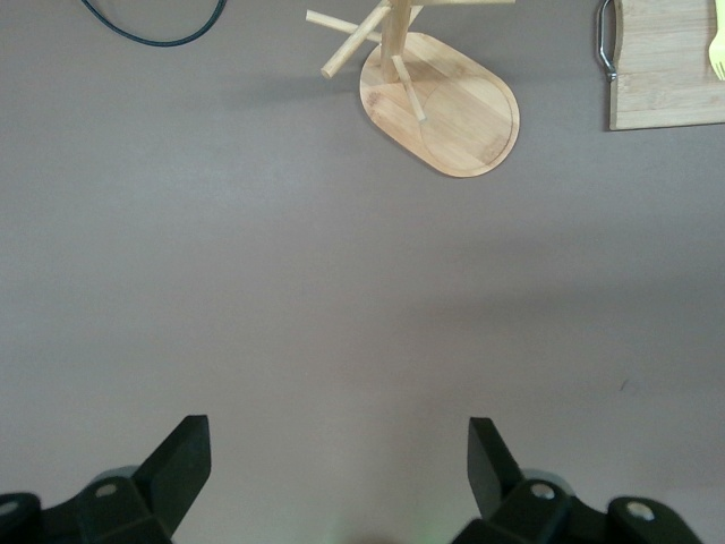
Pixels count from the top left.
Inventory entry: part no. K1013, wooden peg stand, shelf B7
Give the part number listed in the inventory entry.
K1013
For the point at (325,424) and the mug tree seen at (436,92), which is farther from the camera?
The point at (325,424) is further.
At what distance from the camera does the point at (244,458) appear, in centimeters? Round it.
Its depth is about 66 centimetres.
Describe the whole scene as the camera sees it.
A plain grey surface fills most of the view, with two black gripper fingers reaching in from the bottom corners. Along the top are a dark curved cord or hoop, a wooden stand with pegs on a rounded base, and part of a wooden board with a metal handle. A yellow-green fork is partly visible at the board's edge.
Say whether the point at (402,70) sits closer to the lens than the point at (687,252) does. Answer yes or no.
yes
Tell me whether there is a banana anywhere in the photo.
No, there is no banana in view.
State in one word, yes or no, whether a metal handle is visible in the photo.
Yes
